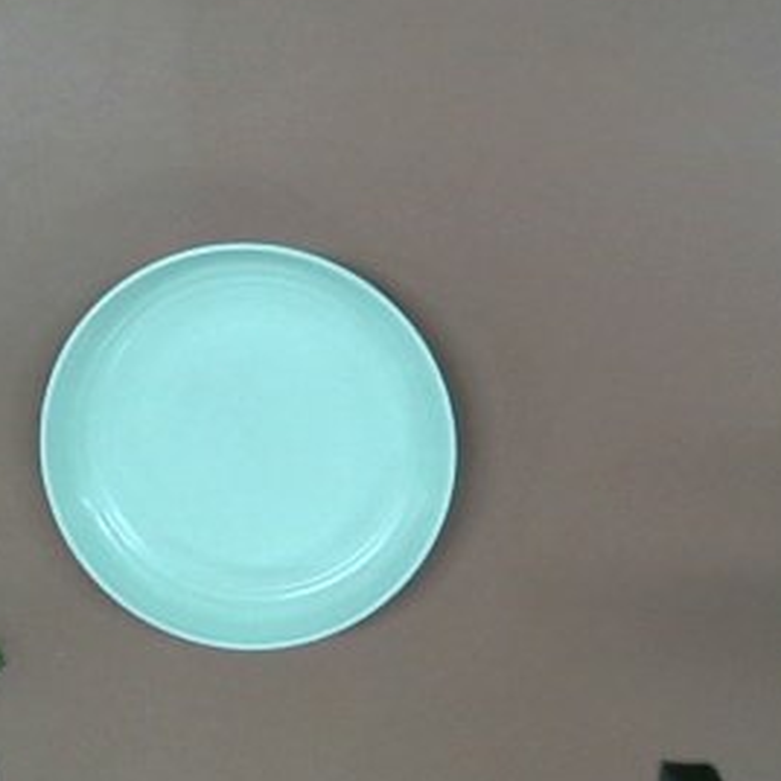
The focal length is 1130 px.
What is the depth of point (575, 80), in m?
0.530
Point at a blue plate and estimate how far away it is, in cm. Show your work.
Position in the image: (249, 415)
Endpoints: (42, 447), (456, 447)
Apparent size = 456 - 42 = 414 px
Real size: about 19.7 cm
Distance = focal length * real size / apparent size = 1130 * 19.7 / 414 = 53.8 cm
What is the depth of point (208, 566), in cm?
56.5
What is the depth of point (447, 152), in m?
0.536
